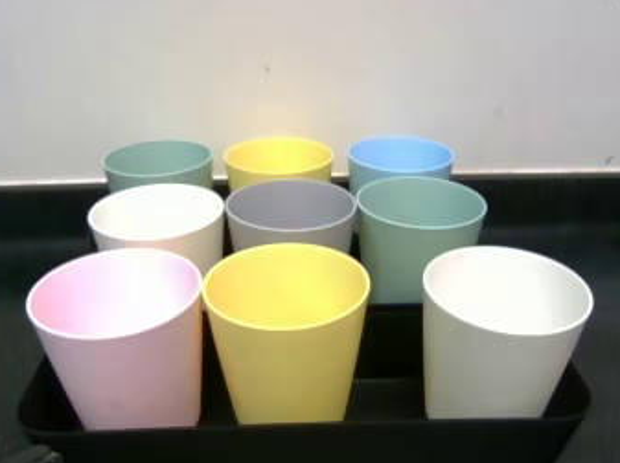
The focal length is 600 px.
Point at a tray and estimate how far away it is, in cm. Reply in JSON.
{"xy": [302, 451], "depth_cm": 27.3}
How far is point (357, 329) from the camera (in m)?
0.270
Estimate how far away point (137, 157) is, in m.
0.433
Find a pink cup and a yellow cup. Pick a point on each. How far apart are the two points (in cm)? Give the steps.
Pink cup: at (116, 338), depth ≈ 23.7 cm
Yellow cup: at (286, 329), depth ≈ 24.3 cm
Difference in the image plane ≈ 6.7 cm
Depth difference = 24.3 - 23.7 = 0.6 cm
Straight-line distance = √(difference in the image plane² + depth difference²) = √(6.7² + 0.6²) = 6.7 cm
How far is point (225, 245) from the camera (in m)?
0.366
